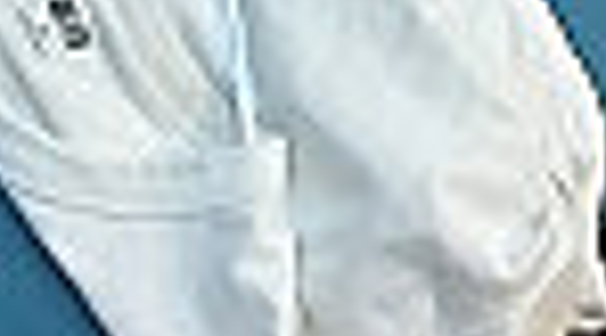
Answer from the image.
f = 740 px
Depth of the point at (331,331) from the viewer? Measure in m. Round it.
0.25

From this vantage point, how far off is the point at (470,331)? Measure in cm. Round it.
25

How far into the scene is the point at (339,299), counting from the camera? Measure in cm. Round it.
25

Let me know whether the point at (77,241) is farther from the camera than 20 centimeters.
yes

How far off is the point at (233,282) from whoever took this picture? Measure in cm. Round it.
24

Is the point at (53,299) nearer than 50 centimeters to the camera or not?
yes

